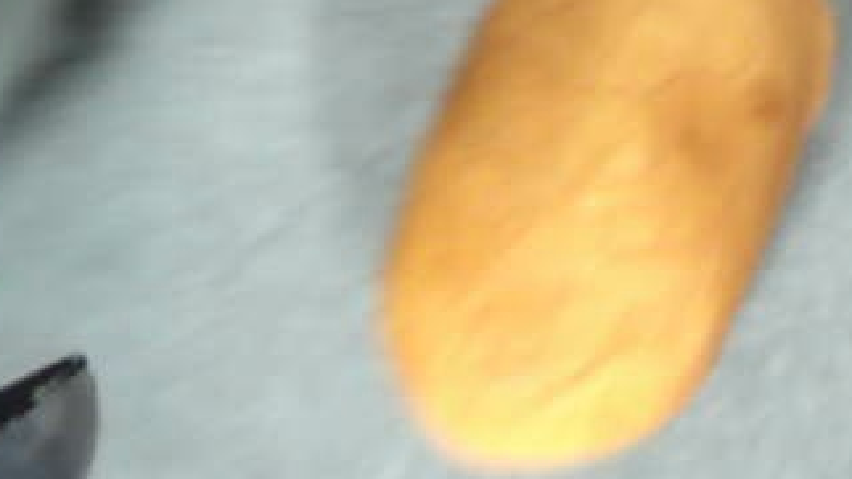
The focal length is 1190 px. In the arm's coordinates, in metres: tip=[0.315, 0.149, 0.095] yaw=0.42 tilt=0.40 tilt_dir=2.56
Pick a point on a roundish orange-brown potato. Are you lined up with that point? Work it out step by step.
Roundish orange-brown potato: pixel (607, 162)
Spot straight below the gripper: (580, 338)
Error right in the image ~ 0.003 m
Error up in the image ~ 0.025 m
Image right, in the arm's axes = (cos(yaw), sin(yaw)) = (cos(0.42), sin(0.42)) = (0.913, 0.408)
Image up, in the arm's axes = (-sin(yaw), cos(yaw)) = (-0.408, 0.913)
Move = error right * image right + error up * image up = 0.003 * (0.913, 0.408) + 0.025 * (-0.408, 0.913) = (-0.007, 0.024) m
New position = tip + move = (0.315, 0.149) + (-0.007, 0.024) = (0.308, 0.173) m
Length of the move = sqrt((-0.007)**2 + 0.024**2) = 0.025 m
Lined up (within 0.02 m)? 0.025 >= 0.02, so no
